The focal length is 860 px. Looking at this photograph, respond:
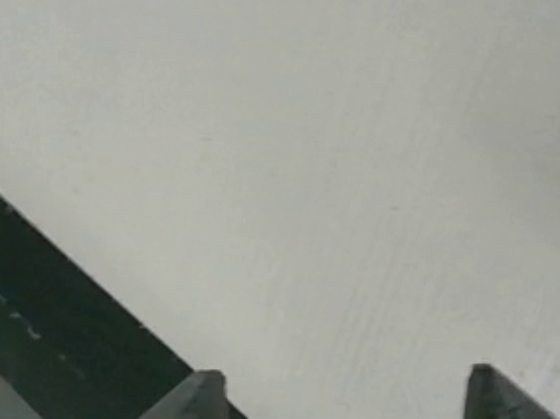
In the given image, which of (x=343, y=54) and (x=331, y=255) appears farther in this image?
(x=331, y=255)

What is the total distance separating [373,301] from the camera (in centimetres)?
30.1

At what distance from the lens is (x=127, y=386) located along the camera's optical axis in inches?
17.14

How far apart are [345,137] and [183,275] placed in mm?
118

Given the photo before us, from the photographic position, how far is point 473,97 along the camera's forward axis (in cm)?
24.9

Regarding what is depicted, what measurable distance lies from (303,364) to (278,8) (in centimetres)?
13.6

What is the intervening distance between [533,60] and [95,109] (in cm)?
20.5

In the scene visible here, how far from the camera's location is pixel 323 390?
334 millimetres

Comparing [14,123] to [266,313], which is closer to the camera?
[266,313]

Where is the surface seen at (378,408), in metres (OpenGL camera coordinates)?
(0.038, -0.075, -0.316)

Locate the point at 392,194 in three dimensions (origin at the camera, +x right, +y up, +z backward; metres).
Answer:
(0.037, 0.005, -0.281)

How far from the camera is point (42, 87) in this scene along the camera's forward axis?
0.399 metres

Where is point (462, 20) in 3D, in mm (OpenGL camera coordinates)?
(52, 53, -245)

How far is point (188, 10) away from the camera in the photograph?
1.046ft

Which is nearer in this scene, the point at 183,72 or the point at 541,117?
the point at 541,117

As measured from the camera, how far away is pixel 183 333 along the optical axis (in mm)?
386

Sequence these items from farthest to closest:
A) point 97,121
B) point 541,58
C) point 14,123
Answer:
point 14,123
point 97,121
point 541,58

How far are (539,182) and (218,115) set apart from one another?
131 millimetres

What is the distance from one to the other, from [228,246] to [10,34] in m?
0.148

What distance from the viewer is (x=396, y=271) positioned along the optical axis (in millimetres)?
290

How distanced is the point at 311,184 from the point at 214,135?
49mm

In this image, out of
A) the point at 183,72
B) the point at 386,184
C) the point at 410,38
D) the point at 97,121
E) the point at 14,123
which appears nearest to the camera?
the point at 410,38

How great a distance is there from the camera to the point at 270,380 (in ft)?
1.162
